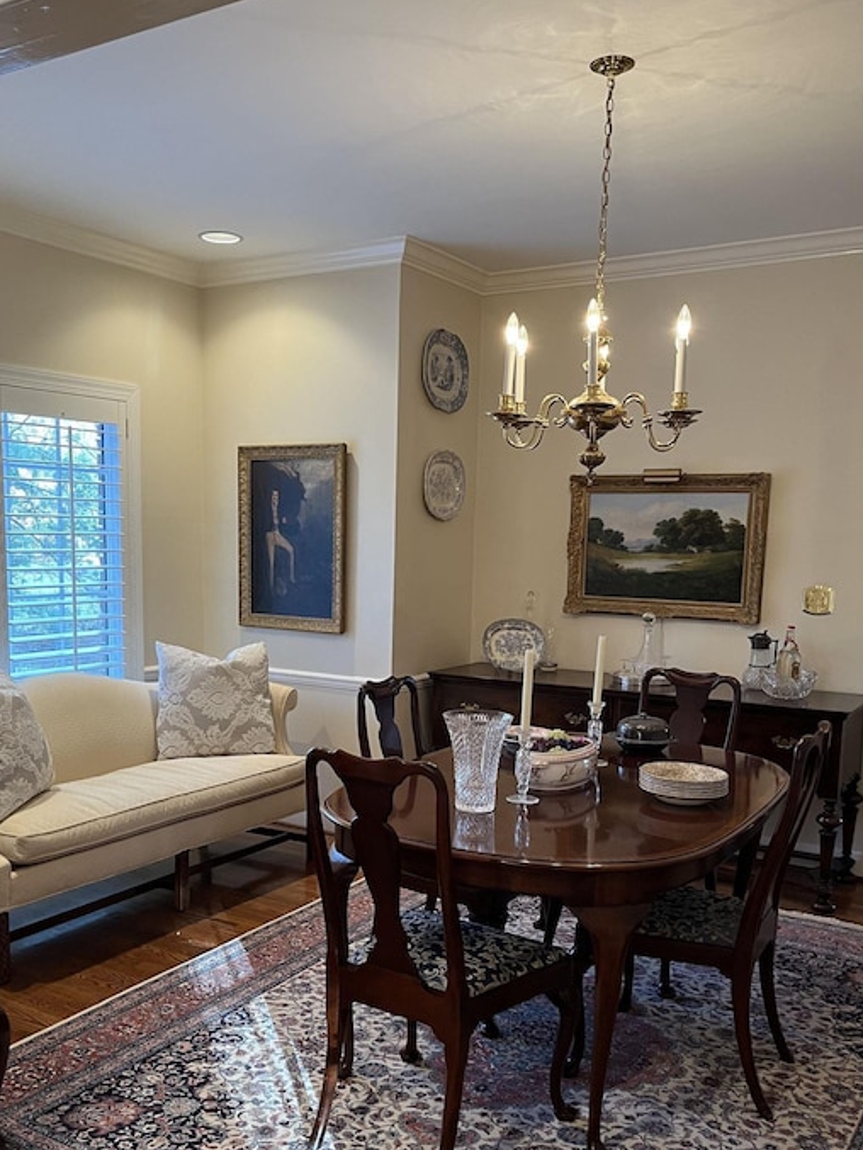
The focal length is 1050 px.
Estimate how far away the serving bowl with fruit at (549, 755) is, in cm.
312.3
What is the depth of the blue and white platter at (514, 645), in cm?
523.0
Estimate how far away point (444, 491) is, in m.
5.191
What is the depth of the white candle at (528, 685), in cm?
287.3
